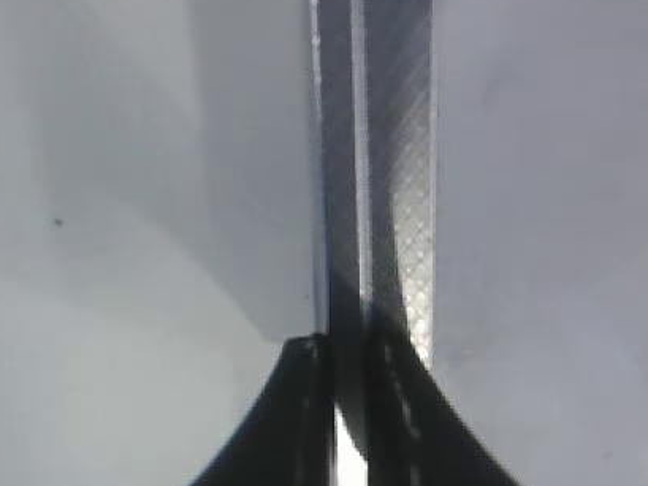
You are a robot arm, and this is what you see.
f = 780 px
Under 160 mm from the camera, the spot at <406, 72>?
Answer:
yes
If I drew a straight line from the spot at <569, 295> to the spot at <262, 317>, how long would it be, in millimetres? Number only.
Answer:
55
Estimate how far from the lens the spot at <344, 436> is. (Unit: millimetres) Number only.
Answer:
142
